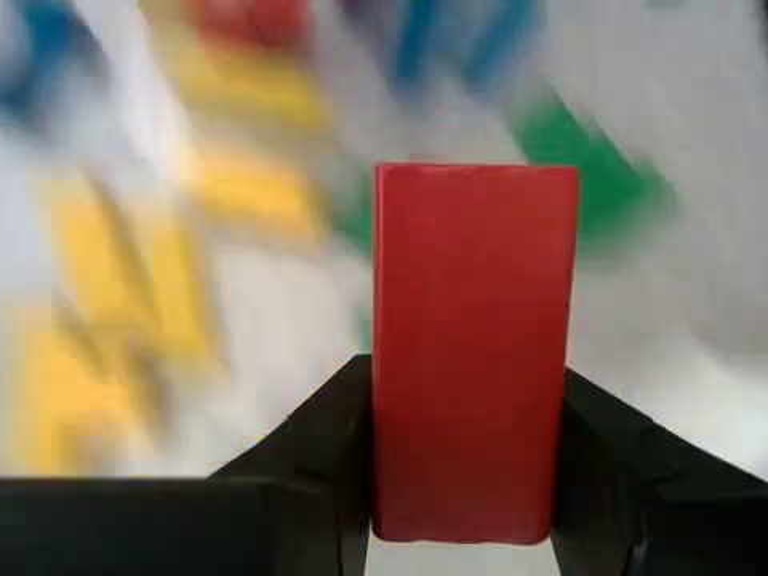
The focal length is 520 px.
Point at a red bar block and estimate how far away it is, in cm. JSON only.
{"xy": [476, 352], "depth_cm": 7.6}
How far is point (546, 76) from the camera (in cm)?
31.6
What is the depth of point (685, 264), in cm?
30.0
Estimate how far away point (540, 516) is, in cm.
8.1
